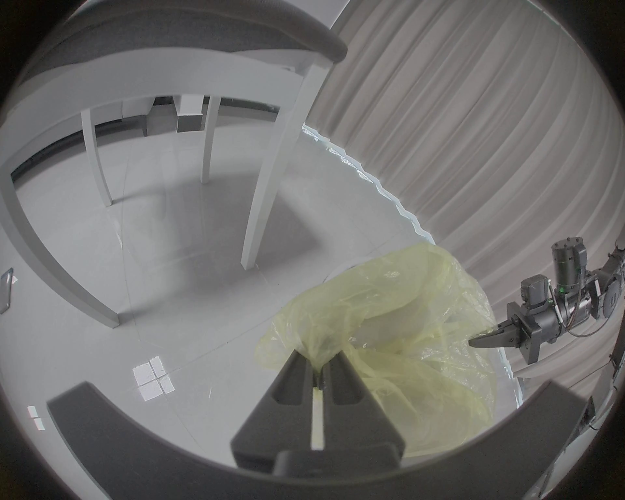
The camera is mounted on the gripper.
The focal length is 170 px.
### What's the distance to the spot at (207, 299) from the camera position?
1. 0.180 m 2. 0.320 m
2. 0.320 m

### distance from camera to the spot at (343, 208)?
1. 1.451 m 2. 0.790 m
2. 0.790 m

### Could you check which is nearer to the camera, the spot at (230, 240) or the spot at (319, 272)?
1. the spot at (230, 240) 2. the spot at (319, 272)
1. the spot at (230, 240)

